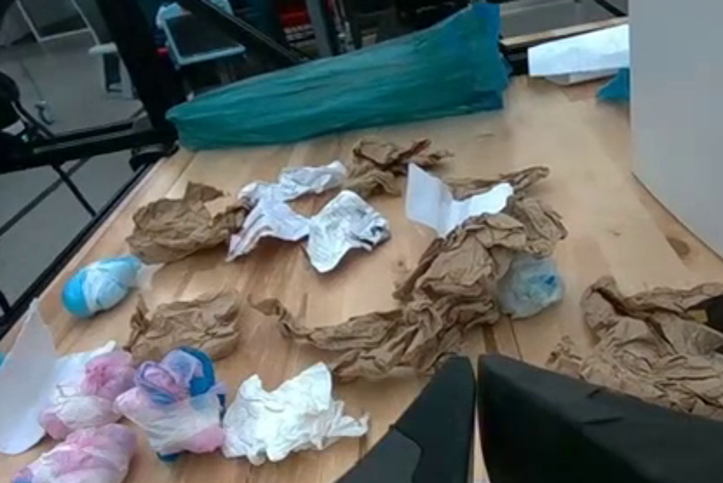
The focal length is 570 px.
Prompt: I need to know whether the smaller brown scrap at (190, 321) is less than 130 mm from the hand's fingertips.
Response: no

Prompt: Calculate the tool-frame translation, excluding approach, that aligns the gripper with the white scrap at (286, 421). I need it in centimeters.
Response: 7.8 left and 11.1 down

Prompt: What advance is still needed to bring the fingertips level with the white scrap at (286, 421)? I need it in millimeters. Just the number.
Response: 146

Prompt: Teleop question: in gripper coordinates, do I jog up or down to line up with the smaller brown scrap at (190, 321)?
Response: down

